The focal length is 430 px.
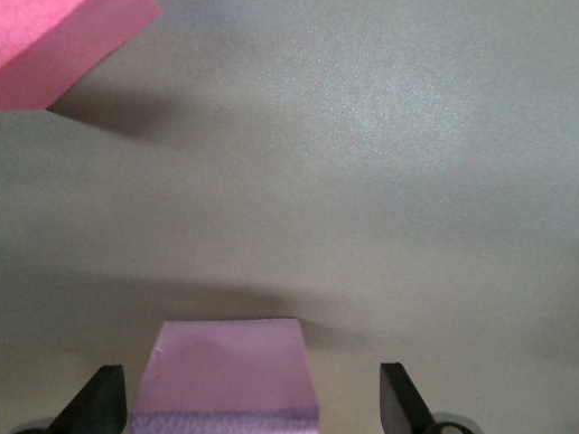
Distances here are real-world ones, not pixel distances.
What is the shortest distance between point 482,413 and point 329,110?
0.571ft

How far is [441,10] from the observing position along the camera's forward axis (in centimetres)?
17.5

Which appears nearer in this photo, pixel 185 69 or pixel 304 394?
pixel 304 394

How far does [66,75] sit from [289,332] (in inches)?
5.15

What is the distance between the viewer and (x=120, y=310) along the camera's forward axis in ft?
0.614

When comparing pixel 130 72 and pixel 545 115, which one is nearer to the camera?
pixel 130 72

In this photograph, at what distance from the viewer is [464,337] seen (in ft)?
0.698

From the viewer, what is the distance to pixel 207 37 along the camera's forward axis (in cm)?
16.7

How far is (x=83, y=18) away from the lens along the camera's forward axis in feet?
0.380

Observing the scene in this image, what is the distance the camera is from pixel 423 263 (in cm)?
20.1

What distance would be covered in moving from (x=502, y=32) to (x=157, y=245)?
17.0 cm

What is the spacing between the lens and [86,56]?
146mm

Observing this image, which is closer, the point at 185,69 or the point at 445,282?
the point at 185,69

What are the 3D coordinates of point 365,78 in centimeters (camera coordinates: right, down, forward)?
(3.1, -5.7, 17.8)

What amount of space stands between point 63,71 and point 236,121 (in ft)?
0.211

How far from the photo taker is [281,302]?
7.72 inches

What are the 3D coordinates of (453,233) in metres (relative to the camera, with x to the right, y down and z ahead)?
(0.075, 0.007, 0.199)

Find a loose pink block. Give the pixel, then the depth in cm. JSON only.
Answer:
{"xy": [229, 392], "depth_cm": 14.3}
